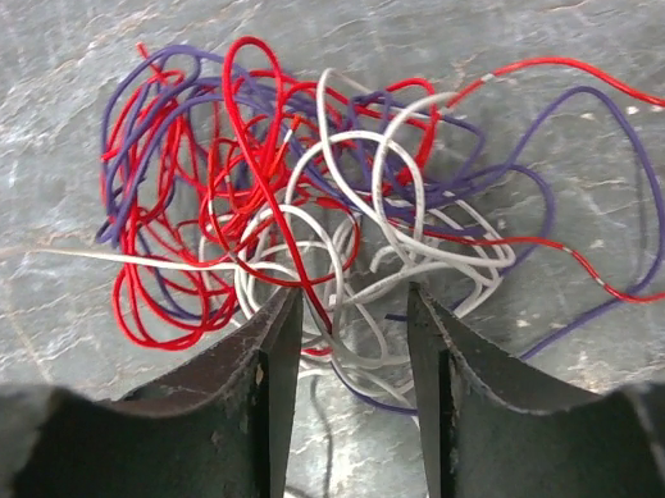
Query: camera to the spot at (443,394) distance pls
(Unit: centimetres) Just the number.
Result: 9.0
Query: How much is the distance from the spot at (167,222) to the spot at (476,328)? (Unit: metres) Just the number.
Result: 0.124
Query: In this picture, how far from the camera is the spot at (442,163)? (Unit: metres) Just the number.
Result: 0.172
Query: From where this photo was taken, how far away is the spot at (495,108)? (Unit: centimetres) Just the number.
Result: 16.8
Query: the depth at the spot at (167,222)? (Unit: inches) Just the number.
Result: 7.9
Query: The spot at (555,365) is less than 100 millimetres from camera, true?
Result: no
